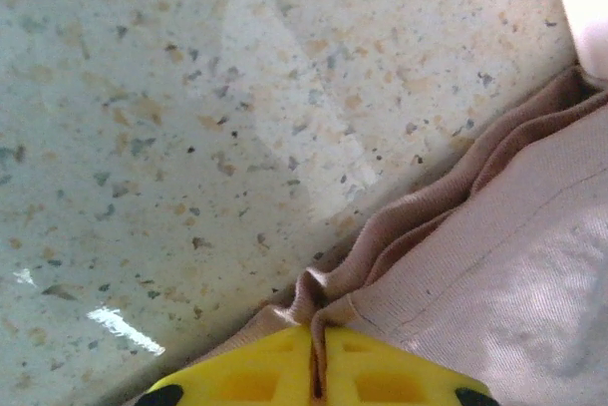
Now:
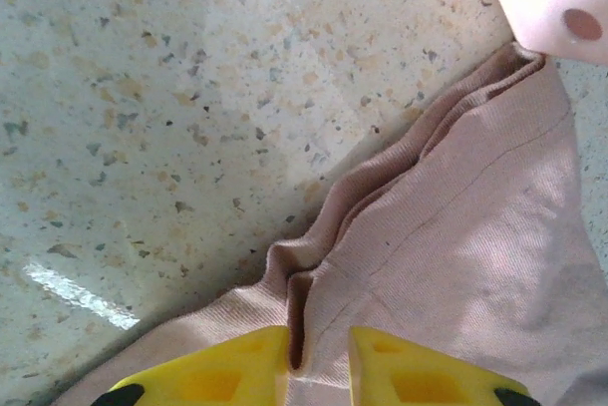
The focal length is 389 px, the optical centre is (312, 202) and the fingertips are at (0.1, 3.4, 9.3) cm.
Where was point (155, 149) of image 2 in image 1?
[174, 179]
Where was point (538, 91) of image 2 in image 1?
out of view
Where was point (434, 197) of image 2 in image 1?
[482, 238]
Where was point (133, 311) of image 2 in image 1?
[137, 356]
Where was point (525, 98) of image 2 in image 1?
[593, 130]
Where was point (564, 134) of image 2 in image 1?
out of view
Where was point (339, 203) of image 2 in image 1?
[375, 239]
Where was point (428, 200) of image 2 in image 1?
[476, 241]
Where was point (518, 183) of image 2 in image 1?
[568, 222]
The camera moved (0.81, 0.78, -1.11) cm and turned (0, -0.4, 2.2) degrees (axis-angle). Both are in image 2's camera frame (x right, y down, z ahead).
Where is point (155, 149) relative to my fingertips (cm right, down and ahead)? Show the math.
Match in image 1: (174, 179)
Lens distortion: small
Without the rotation = (174, 179) rotated by (0, 0.4, -2.2) degrees = (176, 184)
Shift in y = 184 - 149 = 35 px
Pixels from centre = 184 - 202 = -18 px
Depth = (focal length · move down - pixels from centre · move ahead) / shift = (389 · 0.78 - (-18) · (-1.11)) / 35 = (303.42 - 19.98) / 35 = 283.44 / 35 = 8.1 cm
Right of the camera = (x - centre x) · depth / focal length = (155 - 312) · 8.1 / 389 = -3.3 cm
Down from the camera = (y - centre y) · depth / focal length = (149 - 202) · 8.1 / 389 = -1.1 cm
Offset = (right, down, depth) - fingertips = (-3.3, -1.1, 8.1) - (0.1, 3.4, 9.3) = (-3.4, -4.5, -1.2) cm
Between the fingers? no
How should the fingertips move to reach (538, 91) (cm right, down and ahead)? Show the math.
Match in image 1: out of view, so can't triangulate
Depth by eye ≈ 10.2 cm
Right of the camera = (x - centre x) · depth / focal length = (538 - 312) · 10.2 / 389 = 5.9 cm
Down from the camera = (y - centre y) · depth / focal length = (91 - 202) · 10.2 / 389 = -2.9 cm
Offset = (right, down, depth) - fingertips = (5.9, -2.9, 10.2) - (0.1, 3.4, 9.3) = (5.8, -6.3, 0.9) cm
Between the fingers? no
